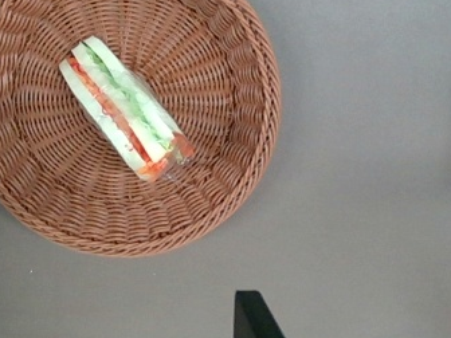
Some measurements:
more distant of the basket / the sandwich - the basket
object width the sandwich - 54 mm
